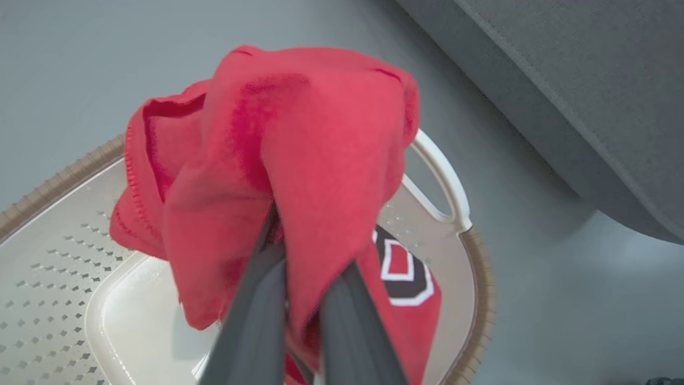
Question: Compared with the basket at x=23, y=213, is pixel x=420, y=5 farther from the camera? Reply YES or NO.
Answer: YES

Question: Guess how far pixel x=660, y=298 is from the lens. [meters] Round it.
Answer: approximately 0.45 meters

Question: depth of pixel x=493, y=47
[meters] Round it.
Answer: approximately 0.32 meters

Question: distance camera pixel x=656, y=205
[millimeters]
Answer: approximately 301 millimeters

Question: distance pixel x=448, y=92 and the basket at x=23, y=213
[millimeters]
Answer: approximately 449 millimeters

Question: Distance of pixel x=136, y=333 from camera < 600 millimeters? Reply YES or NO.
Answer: YES

